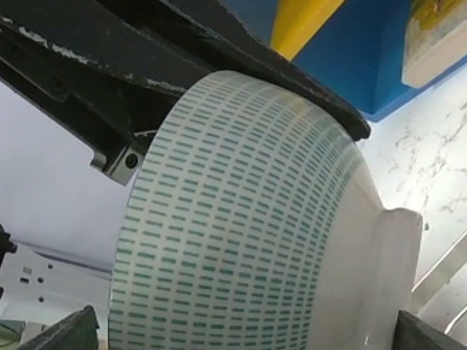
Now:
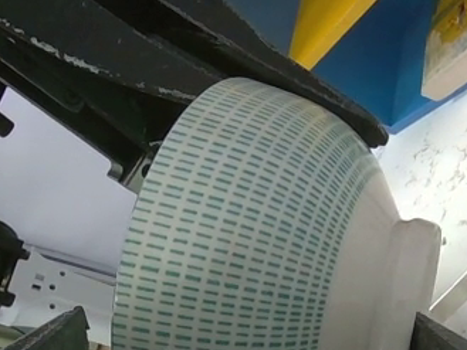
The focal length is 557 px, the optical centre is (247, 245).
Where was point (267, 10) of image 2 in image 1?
[247, 0]
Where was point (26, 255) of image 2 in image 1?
[13, 248]
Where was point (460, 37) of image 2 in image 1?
[439, 24]
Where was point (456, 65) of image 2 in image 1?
[435, 52]
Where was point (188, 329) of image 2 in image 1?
moved
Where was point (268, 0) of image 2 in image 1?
out of view
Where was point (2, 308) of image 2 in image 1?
out of view
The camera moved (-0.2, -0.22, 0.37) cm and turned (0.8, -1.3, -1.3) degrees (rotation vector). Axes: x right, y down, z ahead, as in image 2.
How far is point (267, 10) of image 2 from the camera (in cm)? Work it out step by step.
Match in image 1: (247, 0)
Lens distortion: small
Corrected for the turn = (247, 0) rotated by (-0.8, 1.3, 1.3) degrees = (265, 9)
Disparity in x = 265 - 267 = -2 px, too small to triangulate
Estimated depth ≈ 57.7 cm
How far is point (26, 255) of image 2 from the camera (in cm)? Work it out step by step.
Match in image 1: (13, 248)
Lens distortion: small
Corrected for the turn = (13, 248) rotated by (-0.8, 1.3, 1.3) degrees = (28, 251)
Disparity in y = 251 - 255 = -4 px, too small to triangulate
Estimated depth ≈ 52.0 cm
